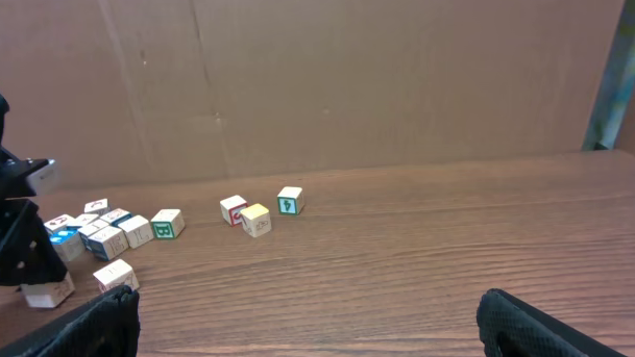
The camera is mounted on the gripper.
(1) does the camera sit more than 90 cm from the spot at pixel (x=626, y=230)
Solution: No.
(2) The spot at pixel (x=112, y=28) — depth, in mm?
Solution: 528 mm.
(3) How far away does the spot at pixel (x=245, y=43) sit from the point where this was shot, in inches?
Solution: 21.3 in.
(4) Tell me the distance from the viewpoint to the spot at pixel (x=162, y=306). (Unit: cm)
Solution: 35.2 cm.
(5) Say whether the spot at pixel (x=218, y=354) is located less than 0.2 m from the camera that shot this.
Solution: No.
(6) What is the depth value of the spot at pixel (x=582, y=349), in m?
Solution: 0.062 m.
